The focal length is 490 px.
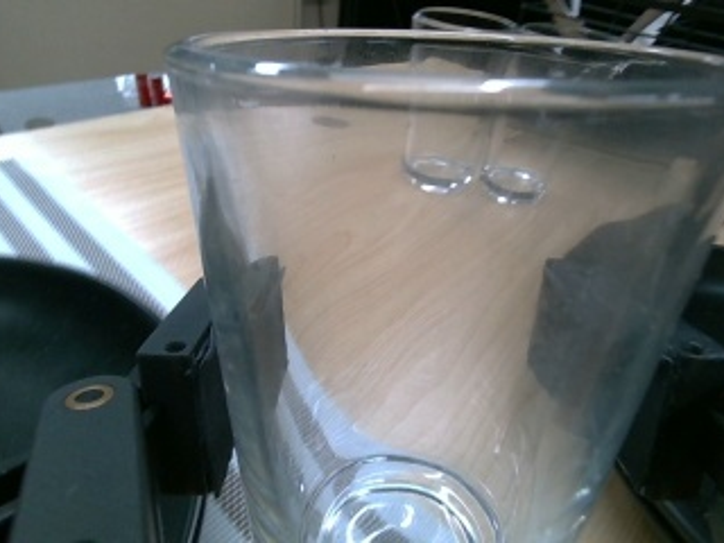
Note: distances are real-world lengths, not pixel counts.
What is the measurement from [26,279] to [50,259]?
5.4cm

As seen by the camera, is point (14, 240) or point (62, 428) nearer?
point (62, 428)

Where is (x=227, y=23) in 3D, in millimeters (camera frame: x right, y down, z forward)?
(-445, -822, 1620)

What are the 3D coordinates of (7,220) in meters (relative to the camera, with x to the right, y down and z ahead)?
(-0.193, -0.028, 0.267)

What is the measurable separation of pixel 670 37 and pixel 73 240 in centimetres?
41.2

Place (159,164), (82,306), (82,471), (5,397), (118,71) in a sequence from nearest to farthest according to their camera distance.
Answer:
(82,471)
(5,397)
(82,306)
(159,164)
(118,71)

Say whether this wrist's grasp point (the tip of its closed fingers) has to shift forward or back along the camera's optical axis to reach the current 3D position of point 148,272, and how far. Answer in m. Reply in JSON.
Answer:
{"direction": "forward", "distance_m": 0.131}

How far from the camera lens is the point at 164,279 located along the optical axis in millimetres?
241

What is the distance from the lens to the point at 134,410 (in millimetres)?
65

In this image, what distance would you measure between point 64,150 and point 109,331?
0.220 meters

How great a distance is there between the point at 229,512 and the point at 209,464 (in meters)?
0.094

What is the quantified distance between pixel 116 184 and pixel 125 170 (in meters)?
0.020

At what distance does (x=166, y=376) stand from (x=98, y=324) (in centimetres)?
13.6

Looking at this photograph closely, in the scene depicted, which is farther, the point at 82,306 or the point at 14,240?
the point at 14,240

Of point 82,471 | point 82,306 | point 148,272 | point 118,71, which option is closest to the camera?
point 82,471

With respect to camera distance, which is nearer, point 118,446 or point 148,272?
point 118,446

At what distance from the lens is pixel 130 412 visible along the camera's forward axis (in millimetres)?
65

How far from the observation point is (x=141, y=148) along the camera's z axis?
1.161ft

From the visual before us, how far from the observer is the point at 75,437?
6.0cm

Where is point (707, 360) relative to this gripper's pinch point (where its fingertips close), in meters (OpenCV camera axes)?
(0.036, 0.005, -0.049)

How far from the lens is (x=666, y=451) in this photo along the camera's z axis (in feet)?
0.232

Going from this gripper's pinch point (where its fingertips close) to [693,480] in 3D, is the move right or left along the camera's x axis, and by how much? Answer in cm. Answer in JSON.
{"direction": "right", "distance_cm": 3.9}

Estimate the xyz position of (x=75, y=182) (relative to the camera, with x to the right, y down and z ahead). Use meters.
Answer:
(-0.180, -0.056, 0.308)

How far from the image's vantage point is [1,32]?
3.945 ft

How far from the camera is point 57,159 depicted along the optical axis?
1.078 ft

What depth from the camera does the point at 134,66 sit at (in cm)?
147.8

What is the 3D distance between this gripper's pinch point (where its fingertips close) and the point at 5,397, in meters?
0.150
